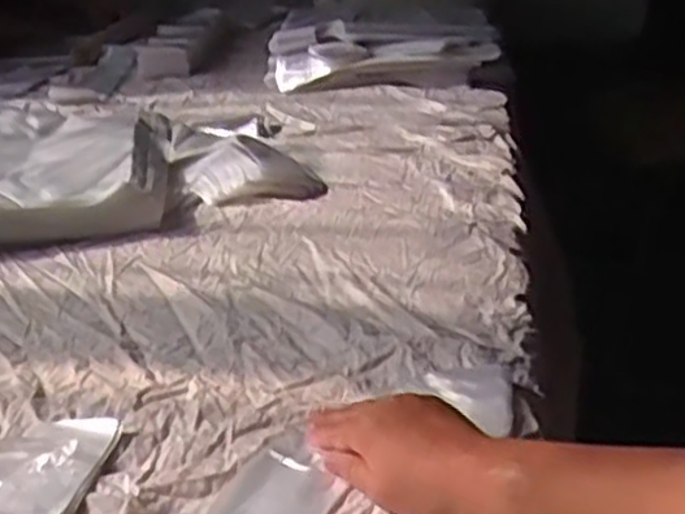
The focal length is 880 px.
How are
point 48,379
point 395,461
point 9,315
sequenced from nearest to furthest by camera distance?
point 395,461
point 48,379
point 9,315

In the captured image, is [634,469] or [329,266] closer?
[634,469]

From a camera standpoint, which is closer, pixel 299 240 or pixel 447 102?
pixel 299 240

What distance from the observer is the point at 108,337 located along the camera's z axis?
70.7cm

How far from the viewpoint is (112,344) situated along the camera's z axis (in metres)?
0.697

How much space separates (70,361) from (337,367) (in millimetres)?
213

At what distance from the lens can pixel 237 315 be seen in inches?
28.10

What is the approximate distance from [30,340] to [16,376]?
0.056 meters

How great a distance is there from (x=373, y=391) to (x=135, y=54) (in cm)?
96.7

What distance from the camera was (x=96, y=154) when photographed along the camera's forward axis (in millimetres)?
952

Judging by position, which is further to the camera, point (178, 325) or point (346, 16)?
point (346, 16)

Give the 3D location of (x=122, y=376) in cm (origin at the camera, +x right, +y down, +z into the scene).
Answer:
(-16.6, 9.0, 65.7)

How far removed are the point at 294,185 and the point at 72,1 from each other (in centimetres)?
107.3

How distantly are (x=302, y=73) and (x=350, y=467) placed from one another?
79.5cm

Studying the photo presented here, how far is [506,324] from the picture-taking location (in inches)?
27.14

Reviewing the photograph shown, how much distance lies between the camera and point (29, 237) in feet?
2.823

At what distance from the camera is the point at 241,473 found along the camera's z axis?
0.553 m

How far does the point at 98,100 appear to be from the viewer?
1.292 m

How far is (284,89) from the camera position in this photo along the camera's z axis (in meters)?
1.243

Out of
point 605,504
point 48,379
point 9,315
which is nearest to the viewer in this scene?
point 605,504

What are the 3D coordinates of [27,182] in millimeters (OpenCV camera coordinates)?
(-326, -77, 898)

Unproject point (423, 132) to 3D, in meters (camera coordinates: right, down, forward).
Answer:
(0.094, -0.146, 1.048)

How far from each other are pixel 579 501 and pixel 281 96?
88.1cm
